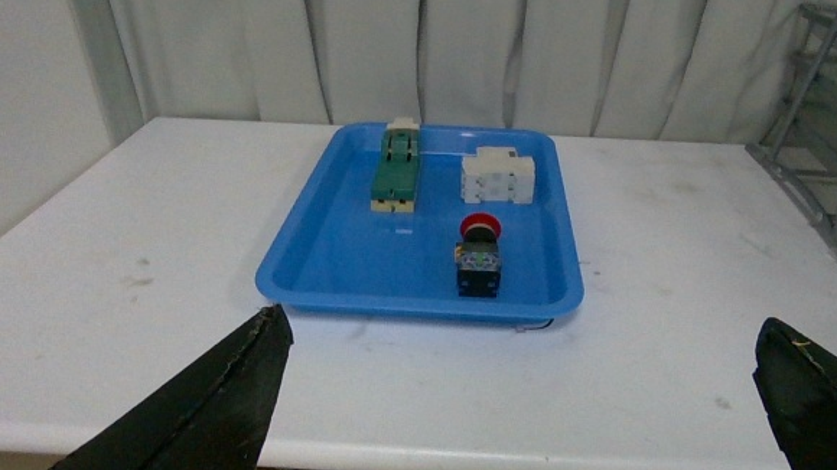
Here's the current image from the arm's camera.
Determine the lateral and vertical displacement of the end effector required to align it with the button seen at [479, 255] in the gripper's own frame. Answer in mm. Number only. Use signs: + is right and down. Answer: (7, 216)
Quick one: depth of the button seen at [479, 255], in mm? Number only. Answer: 479
